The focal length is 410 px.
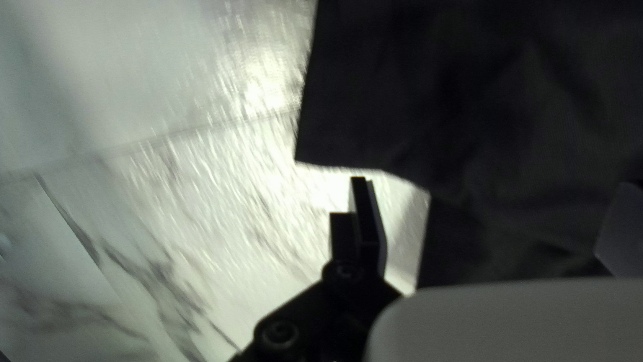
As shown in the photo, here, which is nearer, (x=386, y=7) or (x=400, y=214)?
(x=386, y=7)

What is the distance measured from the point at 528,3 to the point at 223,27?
0.433ft

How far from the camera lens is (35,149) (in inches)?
9.73

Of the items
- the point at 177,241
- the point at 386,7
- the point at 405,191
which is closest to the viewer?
the point at 386,7

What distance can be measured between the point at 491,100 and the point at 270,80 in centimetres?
10.4

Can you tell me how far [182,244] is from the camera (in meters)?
0.268

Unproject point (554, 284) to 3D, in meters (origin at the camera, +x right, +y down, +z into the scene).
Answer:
(0.044, 0.020, 0.078)

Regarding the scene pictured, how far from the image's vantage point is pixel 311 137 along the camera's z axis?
19.7cm

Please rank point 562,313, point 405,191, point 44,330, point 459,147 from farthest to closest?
point 44,330
point 405,191
point 459,147
point 562,313

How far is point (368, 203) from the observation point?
0.124m

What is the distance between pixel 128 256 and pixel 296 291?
11.8cm

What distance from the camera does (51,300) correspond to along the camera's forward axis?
315mm

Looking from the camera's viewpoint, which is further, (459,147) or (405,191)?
(405,191)

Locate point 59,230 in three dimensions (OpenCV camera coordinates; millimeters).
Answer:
(-178, 33, 277)

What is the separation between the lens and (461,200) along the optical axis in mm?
214

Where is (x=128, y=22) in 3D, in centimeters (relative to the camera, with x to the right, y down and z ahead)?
(-9.4, -7.7, 20.2)

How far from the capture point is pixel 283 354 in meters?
0.088

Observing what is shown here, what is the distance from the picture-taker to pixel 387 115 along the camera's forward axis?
7.44 inches

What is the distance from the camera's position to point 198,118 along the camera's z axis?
222 millimetres

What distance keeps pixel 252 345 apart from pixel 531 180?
16.5 cm

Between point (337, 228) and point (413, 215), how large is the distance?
0.388 feet

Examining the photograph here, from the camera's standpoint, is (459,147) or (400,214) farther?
(400,214)

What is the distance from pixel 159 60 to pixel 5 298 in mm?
255
